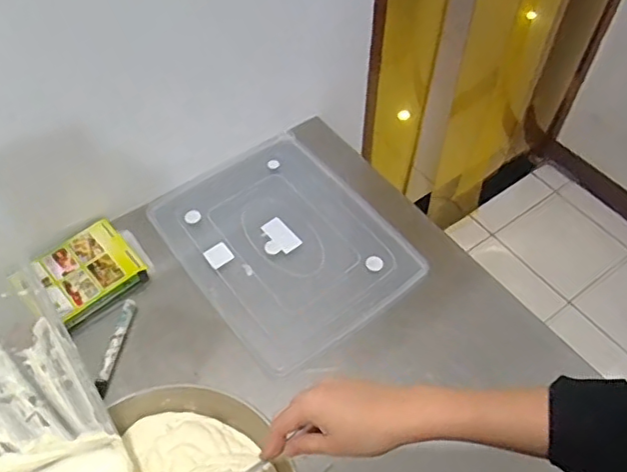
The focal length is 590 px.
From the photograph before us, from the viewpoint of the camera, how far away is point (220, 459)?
631 mm

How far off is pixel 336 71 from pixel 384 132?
0.590 meters

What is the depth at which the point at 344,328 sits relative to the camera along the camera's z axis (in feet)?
2.690

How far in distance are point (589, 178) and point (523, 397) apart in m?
1.898

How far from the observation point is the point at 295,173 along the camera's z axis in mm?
964

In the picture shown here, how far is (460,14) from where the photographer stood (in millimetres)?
1081

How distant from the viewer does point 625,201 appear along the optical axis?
2059 mm

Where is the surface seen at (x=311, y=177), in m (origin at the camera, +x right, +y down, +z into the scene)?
(-0.004, -0.095, 0.961)

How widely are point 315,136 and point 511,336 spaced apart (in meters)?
0.457

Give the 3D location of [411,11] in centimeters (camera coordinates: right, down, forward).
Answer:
(19.8, -45.1, 118.3)

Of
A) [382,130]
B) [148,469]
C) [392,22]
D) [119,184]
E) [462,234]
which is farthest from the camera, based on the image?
[462,234]

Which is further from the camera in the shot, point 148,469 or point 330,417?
point 148,469

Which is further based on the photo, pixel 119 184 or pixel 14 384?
pixel 119 184

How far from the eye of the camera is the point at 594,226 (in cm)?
214.5

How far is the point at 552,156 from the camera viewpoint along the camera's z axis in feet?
6.970

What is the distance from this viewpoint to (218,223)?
907mm

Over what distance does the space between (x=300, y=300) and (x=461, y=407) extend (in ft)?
1.281

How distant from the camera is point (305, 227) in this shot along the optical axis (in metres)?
0.898

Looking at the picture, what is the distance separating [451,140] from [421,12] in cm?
61.6

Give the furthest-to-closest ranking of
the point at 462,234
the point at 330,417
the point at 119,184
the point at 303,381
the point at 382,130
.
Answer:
the point at 462,234, the point at 382,130, the point at 119,184, the point at 303,381, the point at 330,417

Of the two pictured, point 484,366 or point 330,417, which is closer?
point 330,417

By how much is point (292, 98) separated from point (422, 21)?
1.226 feet

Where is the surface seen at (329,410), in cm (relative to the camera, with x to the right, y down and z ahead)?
(1.3, 14.2, 48.0)
